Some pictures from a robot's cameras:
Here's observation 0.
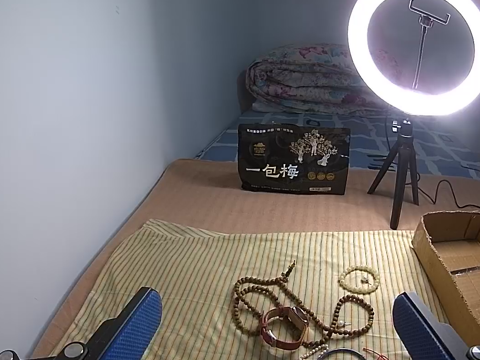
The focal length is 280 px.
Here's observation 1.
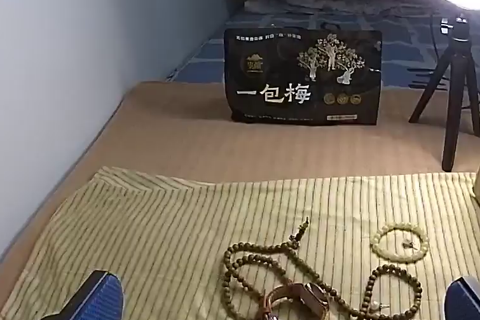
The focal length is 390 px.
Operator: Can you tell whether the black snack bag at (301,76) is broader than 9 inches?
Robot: No.
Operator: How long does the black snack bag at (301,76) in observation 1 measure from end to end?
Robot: Around 9.3 inches.
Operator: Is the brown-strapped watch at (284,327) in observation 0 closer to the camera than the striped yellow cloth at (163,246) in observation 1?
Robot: Yes.
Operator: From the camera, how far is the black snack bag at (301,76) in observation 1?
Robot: Around 22.4 inches.
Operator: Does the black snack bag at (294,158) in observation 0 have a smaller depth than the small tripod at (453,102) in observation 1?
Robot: No.
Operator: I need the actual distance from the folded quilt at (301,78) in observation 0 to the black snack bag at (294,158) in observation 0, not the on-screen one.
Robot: Around 28.8 inches.
